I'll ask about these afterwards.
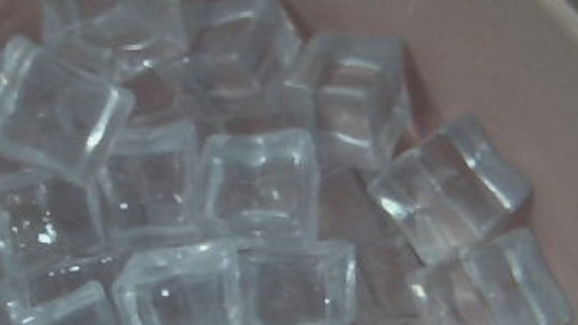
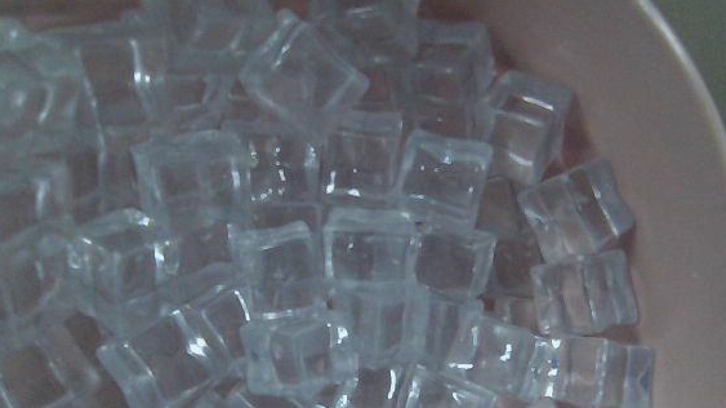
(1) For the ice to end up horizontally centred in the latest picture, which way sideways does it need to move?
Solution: left
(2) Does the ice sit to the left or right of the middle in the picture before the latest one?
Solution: right
